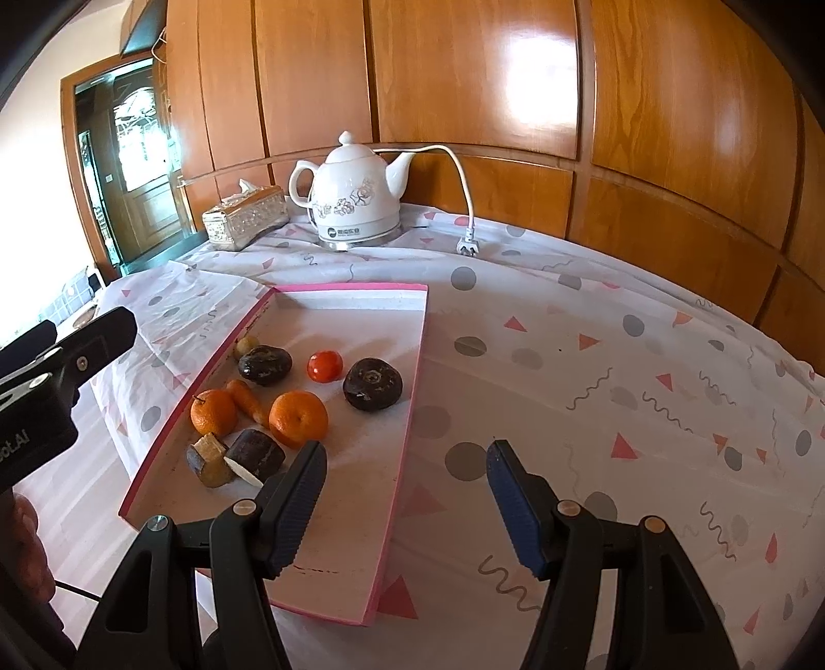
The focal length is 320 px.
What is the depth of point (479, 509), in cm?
17.8
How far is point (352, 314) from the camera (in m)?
0.336
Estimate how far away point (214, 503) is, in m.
0.178
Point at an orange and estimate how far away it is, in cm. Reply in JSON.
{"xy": [299, 417], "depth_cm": 19.8}
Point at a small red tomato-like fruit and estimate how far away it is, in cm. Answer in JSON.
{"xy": [325, 366], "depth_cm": 24.9}
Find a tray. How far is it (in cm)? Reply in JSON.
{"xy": [333, 578], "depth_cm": 14.5}
